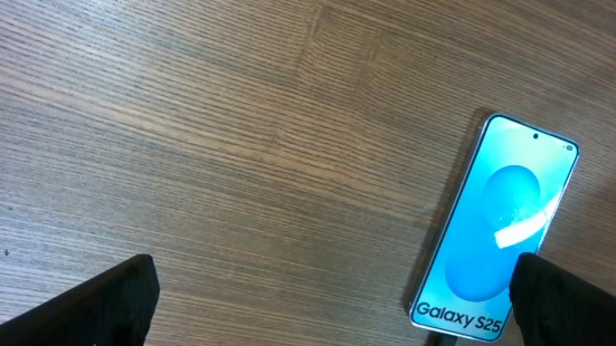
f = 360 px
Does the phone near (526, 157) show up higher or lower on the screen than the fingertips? higher
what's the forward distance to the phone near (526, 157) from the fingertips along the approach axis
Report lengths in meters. 0.13 m
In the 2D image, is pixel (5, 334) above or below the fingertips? below
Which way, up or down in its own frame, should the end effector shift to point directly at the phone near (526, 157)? down
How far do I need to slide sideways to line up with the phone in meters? 0.12 m right
